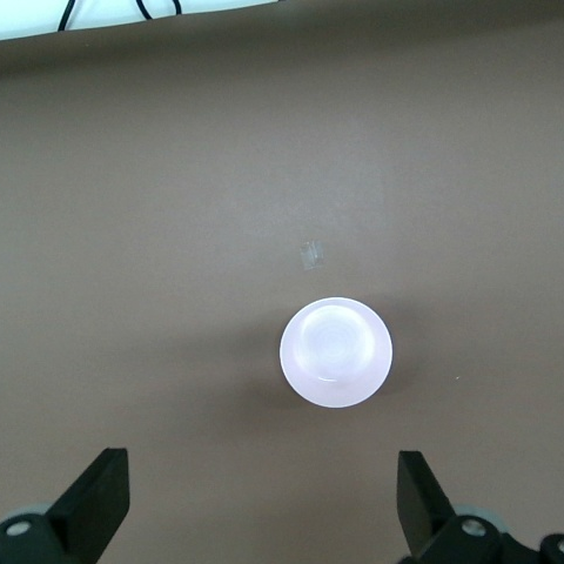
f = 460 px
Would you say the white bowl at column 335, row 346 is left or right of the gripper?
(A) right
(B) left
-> A
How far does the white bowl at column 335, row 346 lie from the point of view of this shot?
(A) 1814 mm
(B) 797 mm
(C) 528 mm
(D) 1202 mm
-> C
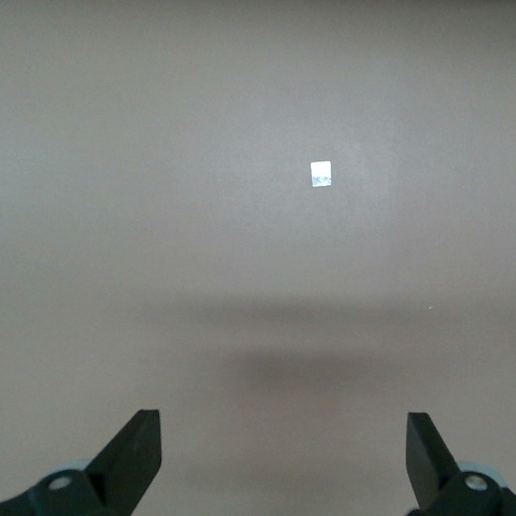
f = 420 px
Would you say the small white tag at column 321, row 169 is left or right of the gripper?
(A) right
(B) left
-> A
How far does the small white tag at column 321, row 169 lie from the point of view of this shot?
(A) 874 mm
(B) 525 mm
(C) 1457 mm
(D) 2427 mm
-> B
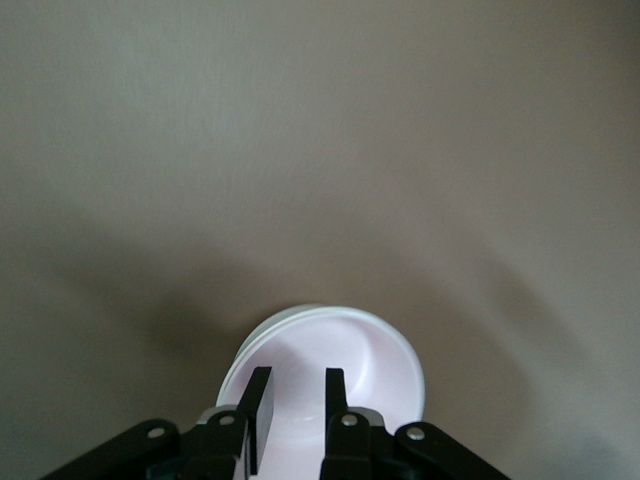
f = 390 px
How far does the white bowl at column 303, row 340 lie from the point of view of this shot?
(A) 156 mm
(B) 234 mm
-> B
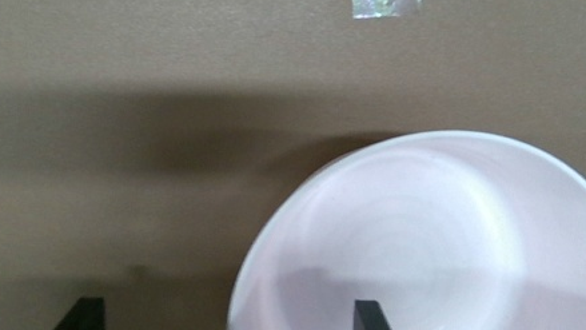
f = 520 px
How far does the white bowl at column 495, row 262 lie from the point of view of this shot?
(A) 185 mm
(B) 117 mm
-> A
